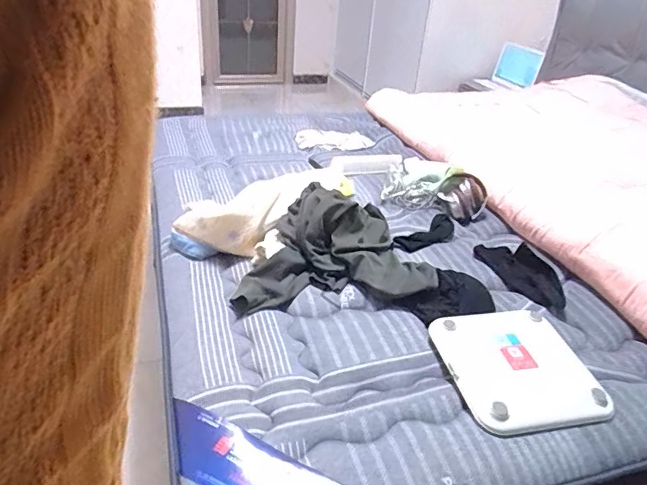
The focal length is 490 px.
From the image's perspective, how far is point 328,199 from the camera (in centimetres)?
113.2

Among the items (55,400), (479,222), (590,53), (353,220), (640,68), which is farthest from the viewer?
(590,53)

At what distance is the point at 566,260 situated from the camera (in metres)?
1.122

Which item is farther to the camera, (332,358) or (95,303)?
(332,358)

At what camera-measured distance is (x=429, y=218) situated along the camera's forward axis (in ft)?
4.352

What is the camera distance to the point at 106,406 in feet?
0.541

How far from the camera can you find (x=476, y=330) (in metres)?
0.908

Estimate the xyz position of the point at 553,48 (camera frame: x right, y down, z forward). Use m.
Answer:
(1.025, -0.869, 2.219)

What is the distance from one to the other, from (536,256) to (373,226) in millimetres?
390

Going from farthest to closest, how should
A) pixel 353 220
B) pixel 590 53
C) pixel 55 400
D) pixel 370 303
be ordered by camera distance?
pixel 590 53
pixel 353 220
pixel 370 303
pixel 55 400

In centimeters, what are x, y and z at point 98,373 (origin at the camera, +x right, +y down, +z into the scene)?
(-7.5, 4.3, 16.1)

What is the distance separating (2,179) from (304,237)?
39.29 inches

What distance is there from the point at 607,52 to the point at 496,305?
4.454ft

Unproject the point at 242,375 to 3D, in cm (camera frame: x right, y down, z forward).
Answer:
(-14.1, 23.1, 84.5)

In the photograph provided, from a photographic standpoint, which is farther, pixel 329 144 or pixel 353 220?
pixel 329 144

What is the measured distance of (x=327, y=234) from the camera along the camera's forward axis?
110.0 centimetres

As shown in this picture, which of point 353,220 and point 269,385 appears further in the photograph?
point 353,220

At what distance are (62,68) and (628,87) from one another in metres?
1.893

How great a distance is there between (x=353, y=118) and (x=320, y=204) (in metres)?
1.017

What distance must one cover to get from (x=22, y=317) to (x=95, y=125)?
0.054 metres

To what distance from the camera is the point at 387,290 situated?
1.029 meters

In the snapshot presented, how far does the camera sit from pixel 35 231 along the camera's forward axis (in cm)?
11.3

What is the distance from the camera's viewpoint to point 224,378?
82.7cm
